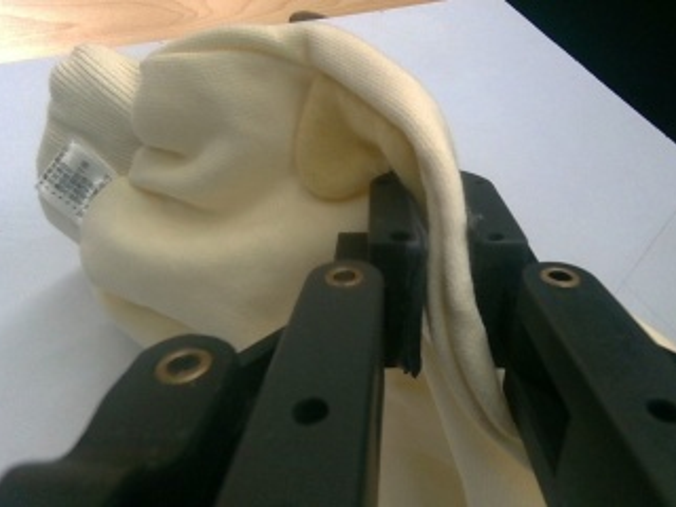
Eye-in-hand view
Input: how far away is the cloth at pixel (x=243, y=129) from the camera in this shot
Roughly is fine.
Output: Approximately 11 cm.
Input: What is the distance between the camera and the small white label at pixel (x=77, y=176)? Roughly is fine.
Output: Approximately 13 cm.
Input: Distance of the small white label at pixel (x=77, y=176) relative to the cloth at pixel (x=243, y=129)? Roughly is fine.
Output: It comes to 5 cm.
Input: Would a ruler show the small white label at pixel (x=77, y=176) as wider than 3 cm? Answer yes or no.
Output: no
